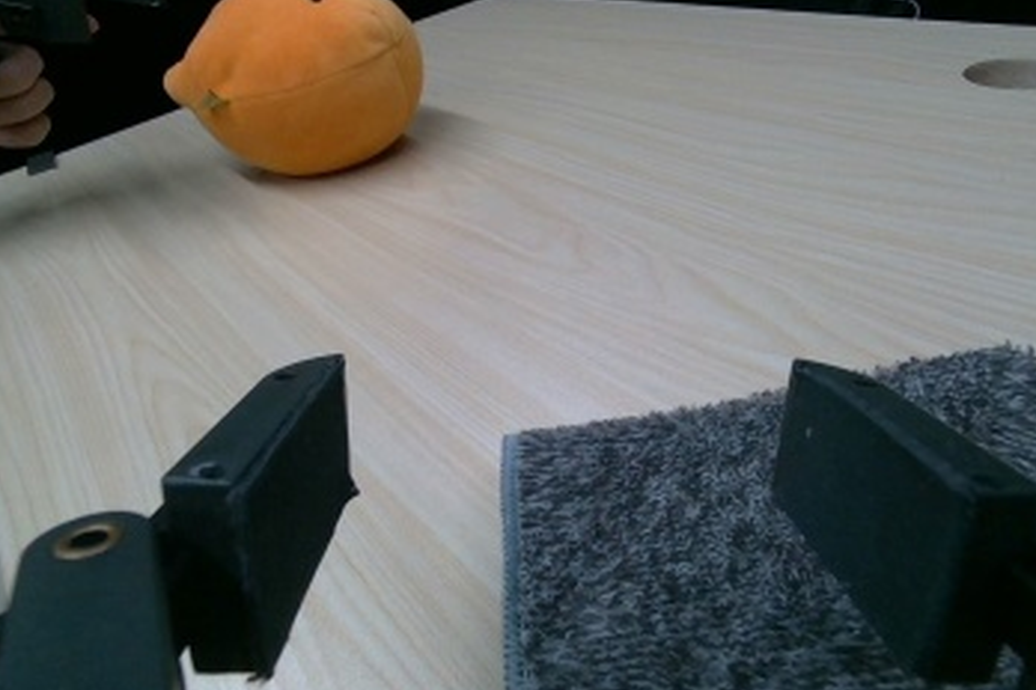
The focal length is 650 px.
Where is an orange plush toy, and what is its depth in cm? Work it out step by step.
Position in the image: (296, 75)
Edges: (165, 83), (421, 83)
Size in pixels = 421 - 165 = 256 px
Real size ≈ 15.2 cm
Depth = focal length * real size / size in pixels = 650 * 15.2 / 256 = 38.6 cm
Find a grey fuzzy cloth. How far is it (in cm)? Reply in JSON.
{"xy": [677, 605], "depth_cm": 14.3}
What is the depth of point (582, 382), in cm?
22.6
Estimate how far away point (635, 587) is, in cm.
14.8
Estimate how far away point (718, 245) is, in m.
0.277
